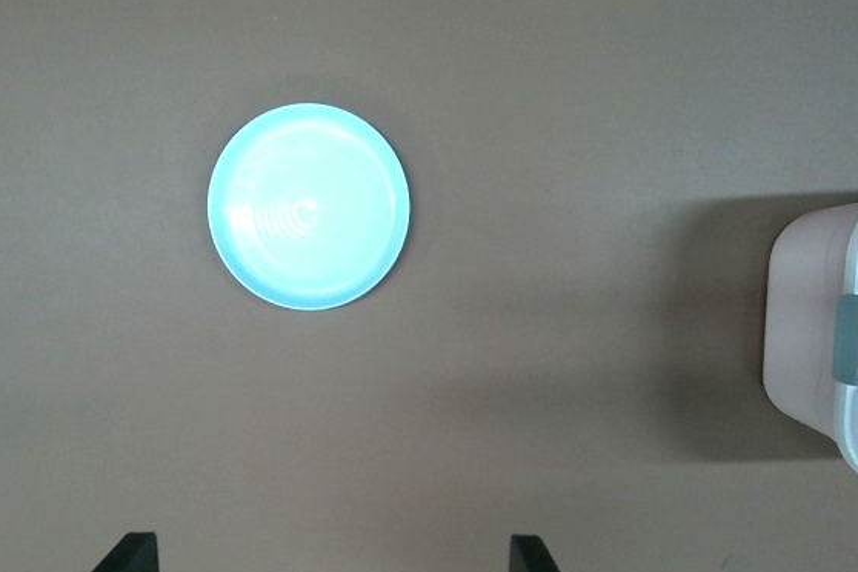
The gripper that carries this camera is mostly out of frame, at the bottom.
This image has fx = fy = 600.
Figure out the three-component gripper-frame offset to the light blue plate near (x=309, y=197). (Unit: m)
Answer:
0.047 left, 0.163 up, 0.408 forward
